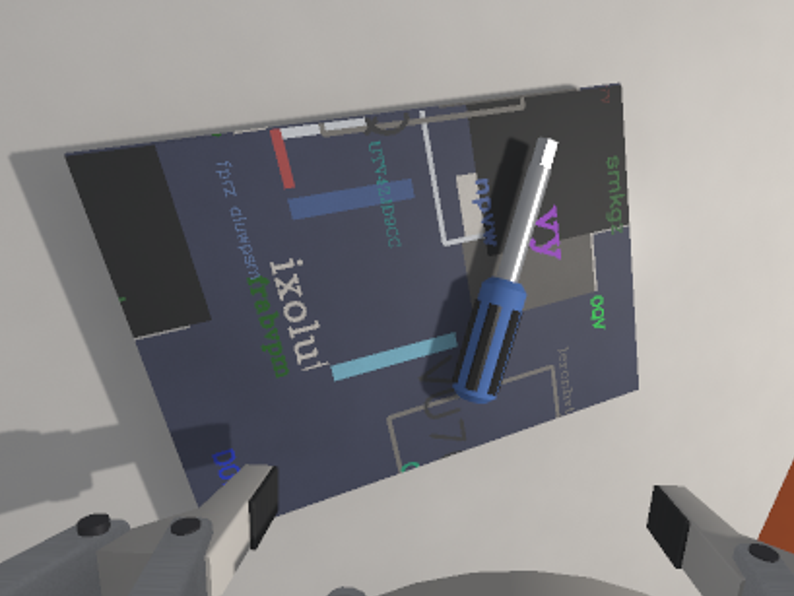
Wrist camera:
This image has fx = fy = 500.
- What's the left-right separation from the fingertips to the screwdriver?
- 0.7 inches right
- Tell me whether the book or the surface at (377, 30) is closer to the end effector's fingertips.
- the book
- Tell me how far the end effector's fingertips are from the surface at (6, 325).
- 6.4 inches
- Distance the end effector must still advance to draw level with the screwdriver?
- 3.3 inches
